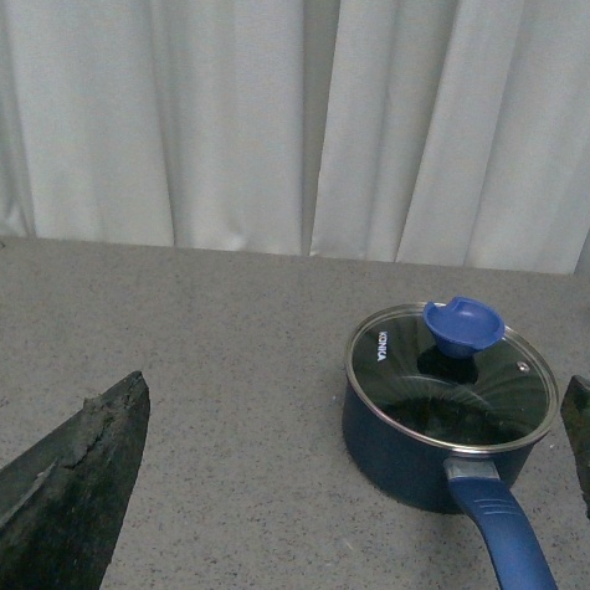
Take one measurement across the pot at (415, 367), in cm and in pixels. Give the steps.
True size: about 14.5 cm
Edges: (346, 440), (535, 444)
Size in the image = sqrt((535 - 346)^2 + (444 - 440)^2) = 189 px
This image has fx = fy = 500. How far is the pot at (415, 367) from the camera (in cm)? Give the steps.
Distance from the camera = focal length * true size / size in the image = 500 * 14.5 / 189 = 38.4 cm
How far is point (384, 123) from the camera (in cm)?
61.7
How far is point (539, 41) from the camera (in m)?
0.563
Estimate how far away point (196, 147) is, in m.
0.646
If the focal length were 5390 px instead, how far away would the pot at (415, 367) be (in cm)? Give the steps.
Distance from the camera = focal length * true size / size in the image = 5390 * 14.5 / 189 = 413.5 cm
